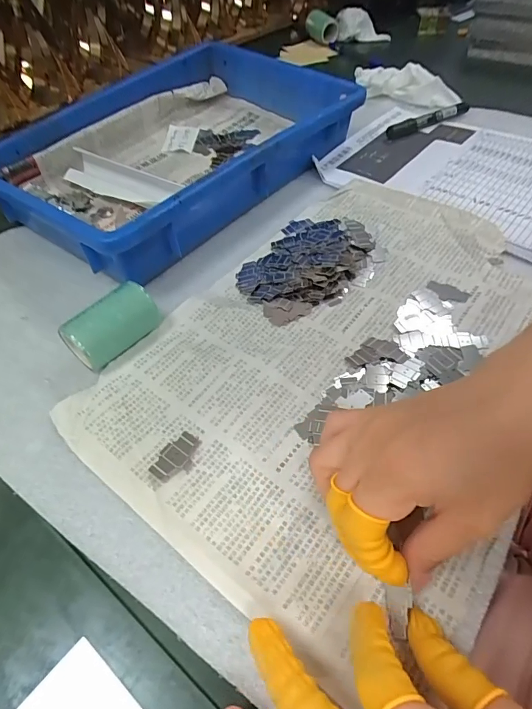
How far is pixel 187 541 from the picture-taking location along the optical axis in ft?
0.74

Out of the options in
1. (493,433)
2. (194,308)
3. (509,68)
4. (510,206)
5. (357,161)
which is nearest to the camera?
(493,433)

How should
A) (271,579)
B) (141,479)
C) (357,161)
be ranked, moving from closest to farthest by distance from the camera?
(271,579), (141,479), (357,161)

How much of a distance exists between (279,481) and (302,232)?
0.833 feet

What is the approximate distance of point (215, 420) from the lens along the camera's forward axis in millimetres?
275

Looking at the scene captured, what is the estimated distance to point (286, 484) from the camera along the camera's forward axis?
0.25 m

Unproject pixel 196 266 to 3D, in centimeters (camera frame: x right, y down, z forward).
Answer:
(-6.5, -8.1, 37.7)

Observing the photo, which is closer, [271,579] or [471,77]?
[271,579]

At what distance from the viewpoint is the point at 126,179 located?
0.44m

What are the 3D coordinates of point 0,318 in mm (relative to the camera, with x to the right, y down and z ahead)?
(-223, -30, 337)

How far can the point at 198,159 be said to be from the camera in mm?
488

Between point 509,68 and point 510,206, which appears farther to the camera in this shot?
point 509,68

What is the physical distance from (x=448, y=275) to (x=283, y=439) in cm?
21.2

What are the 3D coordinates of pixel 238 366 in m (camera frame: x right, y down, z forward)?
(-0.021, 0.010, 0.300)

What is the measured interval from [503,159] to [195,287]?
1.227ft

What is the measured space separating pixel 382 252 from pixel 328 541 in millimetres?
260

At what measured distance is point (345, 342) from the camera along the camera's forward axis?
1.034ft

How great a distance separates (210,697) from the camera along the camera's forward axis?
184 millimetres

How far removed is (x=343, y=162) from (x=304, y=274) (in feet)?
0.68

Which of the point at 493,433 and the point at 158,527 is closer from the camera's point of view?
the point at 493,433

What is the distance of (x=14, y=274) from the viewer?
0.37m

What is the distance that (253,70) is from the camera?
0.53m

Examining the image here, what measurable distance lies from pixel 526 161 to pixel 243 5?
662 mm
